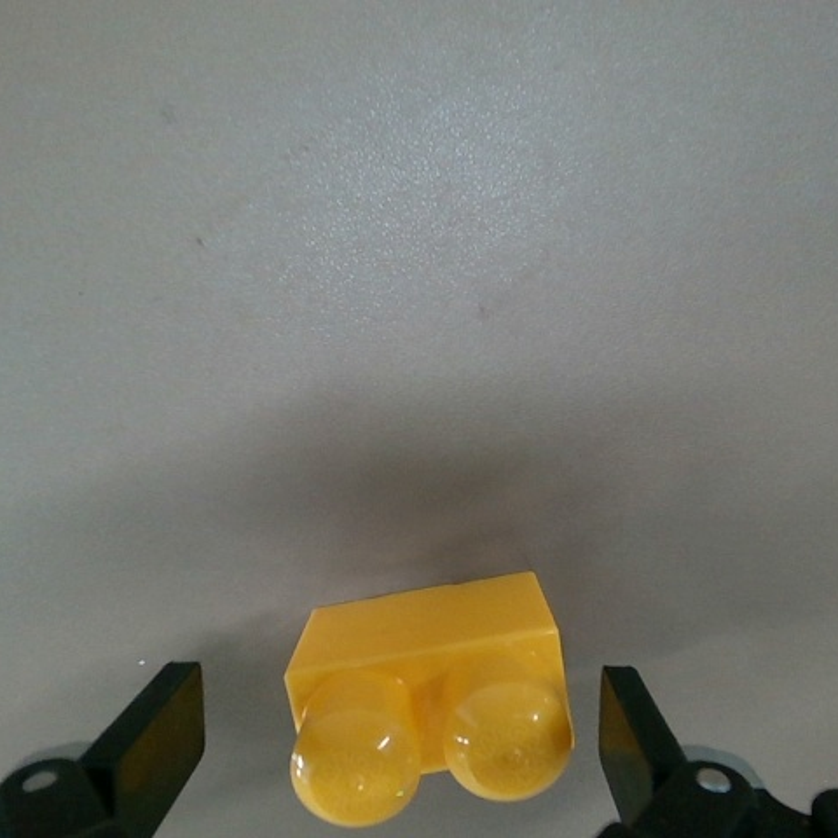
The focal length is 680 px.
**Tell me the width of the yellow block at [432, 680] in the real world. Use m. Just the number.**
0.059

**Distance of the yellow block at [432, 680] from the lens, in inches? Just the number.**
6.0

